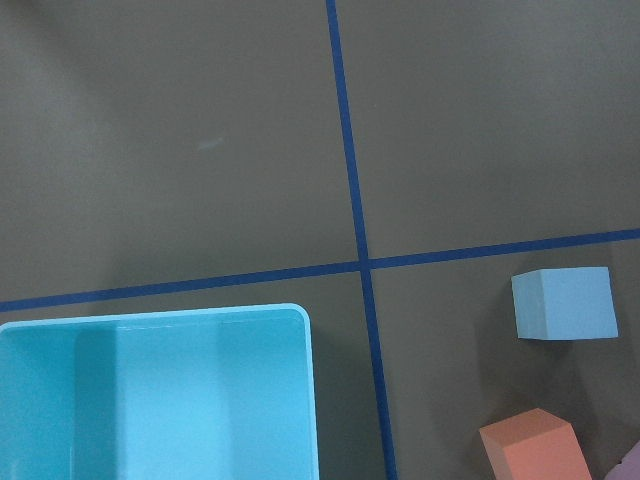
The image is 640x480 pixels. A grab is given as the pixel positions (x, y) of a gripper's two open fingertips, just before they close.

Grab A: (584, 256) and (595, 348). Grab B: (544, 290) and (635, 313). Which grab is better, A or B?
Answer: A

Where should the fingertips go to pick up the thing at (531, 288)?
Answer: [[549, 350], [574, 257]]

